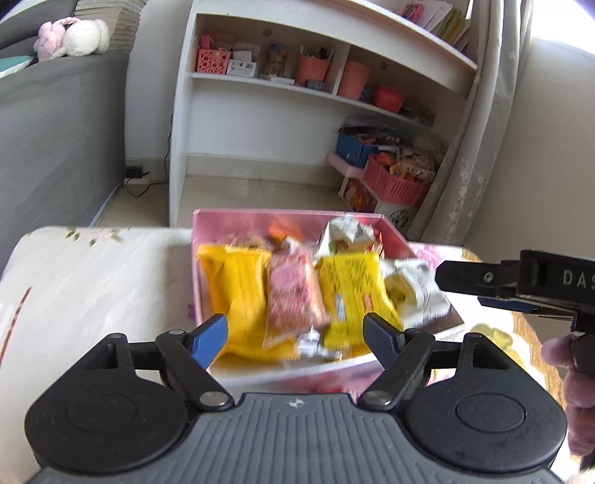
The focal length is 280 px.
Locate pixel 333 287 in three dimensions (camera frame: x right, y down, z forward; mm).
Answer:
(31, 27, 227)

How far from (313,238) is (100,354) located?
297mm

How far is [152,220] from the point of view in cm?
79.2

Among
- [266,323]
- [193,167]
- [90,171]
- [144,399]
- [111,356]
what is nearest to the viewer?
[144,399]

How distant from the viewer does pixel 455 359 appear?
0.080 metres

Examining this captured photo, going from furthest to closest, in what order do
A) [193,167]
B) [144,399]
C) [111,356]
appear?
[193,167]
[111,356]
[144,399]

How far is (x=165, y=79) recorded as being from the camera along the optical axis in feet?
2.473

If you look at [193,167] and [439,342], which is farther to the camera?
[193,167]

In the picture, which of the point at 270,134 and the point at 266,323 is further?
the point at 270,134

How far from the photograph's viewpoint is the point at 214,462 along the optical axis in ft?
0.131

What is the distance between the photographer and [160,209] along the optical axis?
84.7cm

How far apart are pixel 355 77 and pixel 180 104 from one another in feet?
1.978

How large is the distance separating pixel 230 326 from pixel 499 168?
1.004 metres

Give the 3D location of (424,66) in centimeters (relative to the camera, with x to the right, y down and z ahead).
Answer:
(37.2, -53.8, 59.6)

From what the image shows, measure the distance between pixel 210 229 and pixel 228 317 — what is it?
13.2 centimetres

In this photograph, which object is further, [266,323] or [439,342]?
[266,323]

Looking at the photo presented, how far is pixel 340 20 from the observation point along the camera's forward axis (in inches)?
19.26

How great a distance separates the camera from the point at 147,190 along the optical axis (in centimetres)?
90.4

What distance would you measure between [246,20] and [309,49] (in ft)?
0.841

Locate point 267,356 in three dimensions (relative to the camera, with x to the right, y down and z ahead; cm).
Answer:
(-1.9, 7.3, 18.9)

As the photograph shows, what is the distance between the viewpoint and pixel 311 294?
0.199 meters

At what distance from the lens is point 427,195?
860 millimetres

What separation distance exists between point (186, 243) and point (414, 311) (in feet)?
0.836
